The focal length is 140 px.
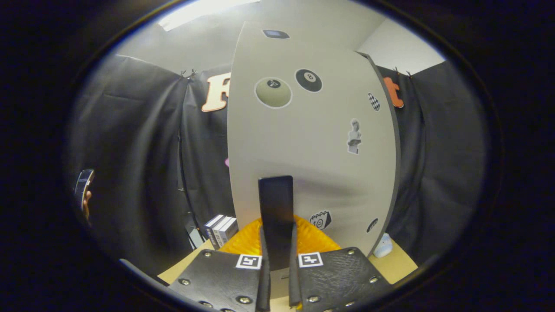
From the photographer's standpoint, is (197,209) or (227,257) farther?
(197,209)

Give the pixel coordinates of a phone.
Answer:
[84,188]

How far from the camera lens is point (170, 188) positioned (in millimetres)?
574

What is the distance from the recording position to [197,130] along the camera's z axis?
644 millimetres

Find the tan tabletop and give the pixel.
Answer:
(396,264)

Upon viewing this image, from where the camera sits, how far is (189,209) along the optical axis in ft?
2.269

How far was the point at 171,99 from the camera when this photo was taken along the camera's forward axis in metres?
0.537

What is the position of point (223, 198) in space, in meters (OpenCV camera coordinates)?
(-0.300, 0.221, 0.678)

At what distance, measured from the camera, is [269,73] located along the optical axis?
143 mm

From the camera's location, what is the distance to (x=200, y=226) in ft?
2.332

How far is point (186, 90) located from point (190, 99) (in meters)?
0.105

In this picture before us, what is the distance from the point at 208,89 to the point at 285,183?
793 millimetres

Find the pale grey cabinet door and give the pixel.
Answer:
(303, 147)

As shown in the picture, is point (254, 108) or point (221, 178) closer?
point (254, 108)

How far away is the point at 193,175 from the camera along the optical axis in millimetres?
669

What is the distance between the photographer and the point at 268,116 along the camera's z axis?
0.146 meters

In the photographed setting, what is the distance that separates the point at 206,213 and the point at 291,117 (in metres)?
0.811

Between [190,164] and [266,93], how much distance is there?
713mm

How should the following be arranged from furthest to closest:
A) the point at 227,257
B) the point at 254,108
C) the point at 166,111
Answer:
the point at 166,111 → the point at 254,108 → the point at 227,257

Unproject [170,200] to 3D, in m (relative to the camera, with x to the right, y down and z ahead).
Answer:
(-0.592, 0.239, 0.557)

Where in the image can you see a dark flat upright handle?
(275, 201)
